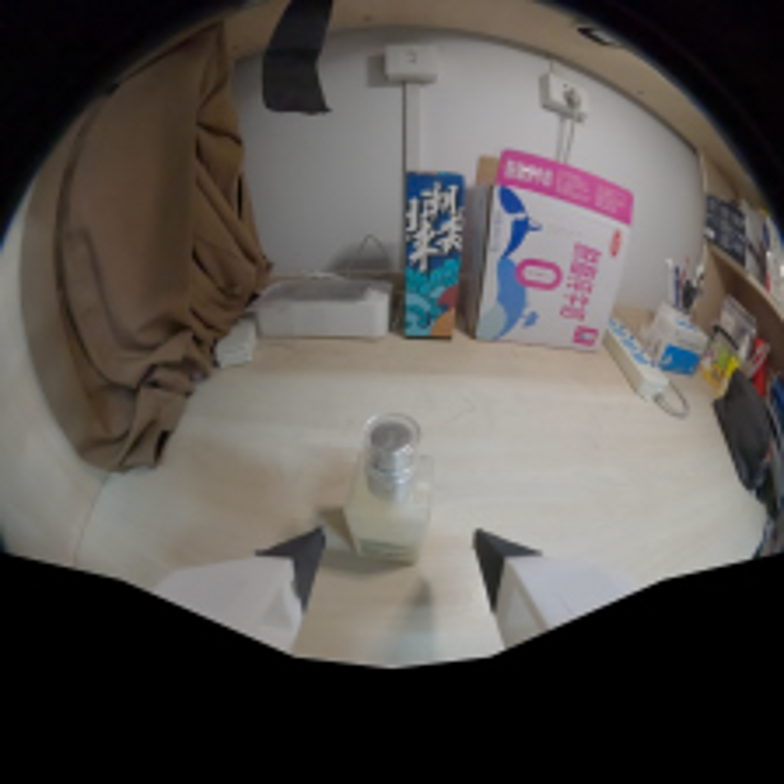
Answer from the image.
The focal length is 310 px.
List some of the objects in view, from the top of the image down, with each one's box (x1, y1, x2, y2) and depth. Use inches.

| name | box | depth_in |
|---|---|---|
| pink and white box | [476, 150, 634, 350] | 12.5 |
| blue box | [406, 172, 466, 340] | 12.1 |
| white box | [252, 280, 392, 340] | 16.0 |
| white power strip | [606, 318, 668, 402] | 13.0 |
| clear glass bottle | [343, 413, 434, 564] | 6.2 |

